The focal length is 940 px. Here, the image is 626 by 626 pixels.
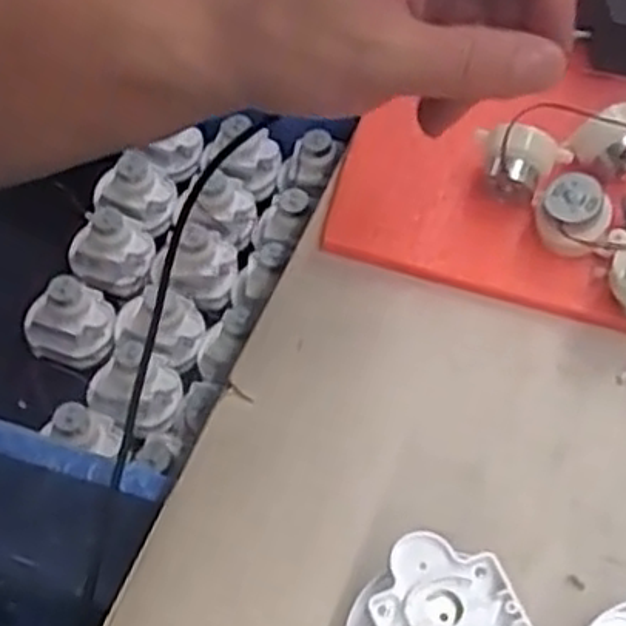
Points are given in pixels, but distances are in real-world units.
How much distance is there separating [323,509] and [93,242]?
0.46 m

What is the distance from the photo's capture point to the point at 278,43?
1.056ft

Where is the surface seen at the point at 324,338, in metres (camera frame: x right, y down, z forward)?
(0.005, 0.011, 0.401)

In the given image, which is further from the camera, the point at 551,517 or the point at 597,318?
the point at 597,318

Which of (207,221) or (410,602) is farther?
(207,221)

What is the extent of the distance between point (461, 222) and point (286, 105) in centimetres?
12.7

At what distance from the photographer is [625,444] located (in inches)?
14.57

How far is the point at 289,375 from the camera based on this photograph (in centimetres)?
39.1

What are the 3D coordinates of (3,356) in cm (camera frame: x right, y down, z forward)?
(-25.1, 3.6, 75.6)

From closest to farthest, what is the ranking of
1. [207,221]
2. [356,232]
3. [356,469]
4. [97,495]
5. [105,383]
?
[356,469] → [356,232] → [97,495] → [105,383] → [207,221]

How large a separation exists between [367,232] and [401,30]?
126 millimetres

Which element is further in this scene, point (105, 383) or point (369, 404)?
point (105, 383)

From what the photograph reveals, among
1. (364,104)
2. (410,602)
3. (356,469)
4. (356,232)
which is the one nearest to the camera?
(410,602)

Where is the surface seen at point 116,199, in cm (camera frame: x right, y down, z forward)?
(-16.2, -9.3, 77.7)

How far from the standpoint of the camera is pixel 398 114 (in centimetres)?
45.6

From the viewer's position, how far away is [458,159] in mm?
447

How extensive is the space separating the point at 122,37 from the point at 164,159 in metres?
0.49

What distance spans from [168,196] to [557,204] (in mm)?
463

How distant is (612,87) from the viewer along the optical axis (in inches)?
17.97

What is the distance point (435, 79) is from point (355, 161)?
5.42 inches

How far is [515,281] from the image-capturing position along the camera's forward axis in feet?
1.35

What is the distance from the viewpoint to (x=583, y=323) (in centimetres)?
40.7

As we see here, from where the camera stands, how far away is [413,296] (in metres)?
0.42
